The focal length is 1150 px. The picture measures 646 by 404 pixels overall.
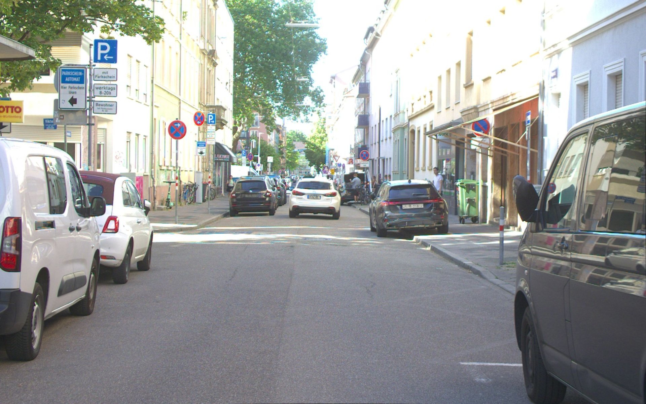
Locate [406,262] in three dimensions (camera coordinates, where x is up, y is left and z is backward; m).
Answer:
(-1.16, -1.54, -20.82)

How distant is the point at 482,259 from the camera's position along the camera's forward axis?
2086 cm

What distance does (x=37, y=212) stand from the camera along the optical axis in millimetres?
9107

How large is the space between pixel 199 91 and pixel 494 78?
2605 centimetres

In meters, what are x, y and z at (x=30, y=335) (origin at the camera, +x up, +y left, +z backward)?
(-1.08, 2.30, -9.12)

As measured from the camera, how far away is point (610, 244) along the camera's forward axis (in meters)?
5.92

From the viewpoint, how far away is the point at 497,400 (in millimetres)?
8095

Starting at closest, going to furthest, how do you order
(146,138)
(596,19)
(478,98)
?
(596,19)
(478,98)
(146,138)

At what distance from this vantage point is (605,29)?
2186 cm

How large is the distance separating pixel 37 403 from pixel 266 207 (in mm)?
36821

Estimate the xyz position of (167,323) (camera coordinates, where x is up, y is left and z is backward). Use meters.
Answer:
(-1.28, 1.58, -11.84)

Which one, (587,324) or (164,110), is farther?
(164,110)

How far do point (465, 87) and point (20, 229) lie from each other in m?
34.9

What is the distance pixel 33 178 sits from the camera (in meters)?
9.10

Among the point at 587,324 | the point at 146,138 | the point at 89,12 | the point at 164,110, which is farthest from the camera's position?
the point at 164,110

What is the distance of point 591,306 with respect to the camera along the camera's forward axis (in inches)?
237

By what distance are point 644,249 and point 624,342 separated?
2.04 ft

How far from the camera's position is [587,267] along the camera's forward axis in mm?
6310

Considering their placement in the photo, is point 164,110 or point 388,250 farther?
point 164,110

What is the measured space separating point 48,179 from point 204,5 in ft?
173

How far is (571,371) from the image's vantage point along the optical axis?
6.82 m

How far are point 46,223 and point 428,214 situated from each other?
20765 millimetres

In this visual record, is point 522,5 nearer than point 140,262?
No
